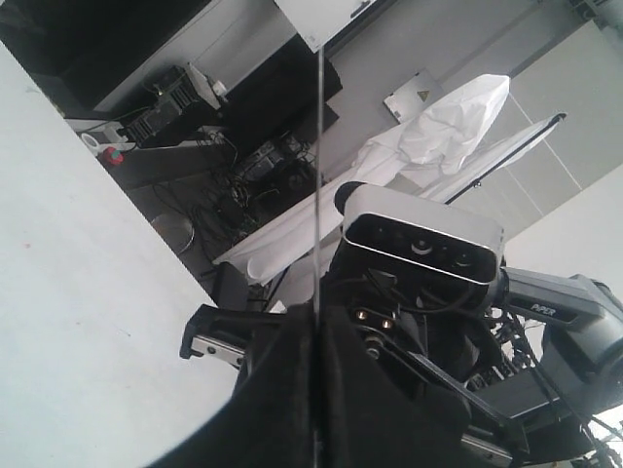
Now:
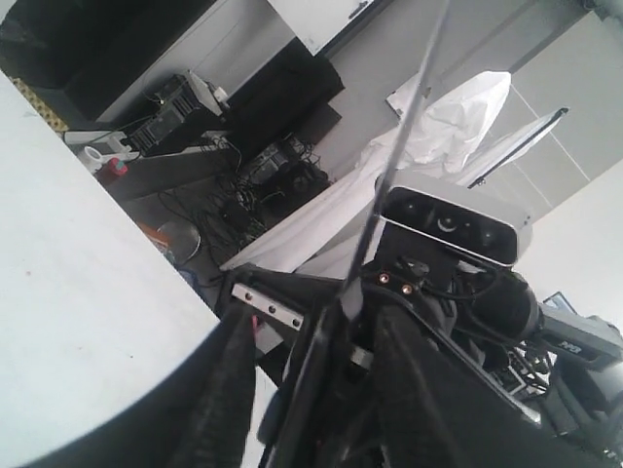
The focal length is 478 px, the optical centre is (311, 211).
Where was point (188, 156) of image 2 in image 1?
[184, 150]
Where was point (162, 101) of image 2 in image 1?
[160, 93]
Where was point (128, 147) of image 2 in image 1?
[125, 138]
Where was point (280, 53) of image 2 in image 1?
[281, 49]
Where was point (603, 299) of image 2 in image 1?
hidden
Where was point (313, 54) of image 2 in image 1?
[314, 51]
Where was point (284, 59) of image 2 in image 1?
[284, 56]
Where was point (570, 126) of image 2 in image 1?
[566, 133]
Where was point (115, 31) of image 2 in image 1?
[115, 20]
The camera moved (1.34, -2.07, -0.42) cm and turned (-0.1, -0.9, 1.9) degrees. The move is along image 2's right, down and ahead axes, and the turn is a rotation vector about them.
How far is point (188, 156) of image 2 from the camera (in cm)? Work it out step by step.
Same point in image 1: (184, 150)
Lens distortion: small
Corrected for the turn = (184, 150) rotated by (0.1, 0.9, -1.9) degrees = (190, 154)
Parallax in x = 190 − 188 = 2 px, too small to triangulate
Depth by eye ≈ 296.8 cm
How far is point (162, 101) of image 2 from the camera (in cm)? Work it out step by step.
Same point in image 1: (160, 93)
Lens distortion: small
Corrected for the turn = (160, 93) rotated by (0.1, 0.9, -1.9) degrees = (164, 98)
Parallax in y = 98 − 101 = -3 px, too small to triangulate
Depth by eye ≈ 233.8 cm
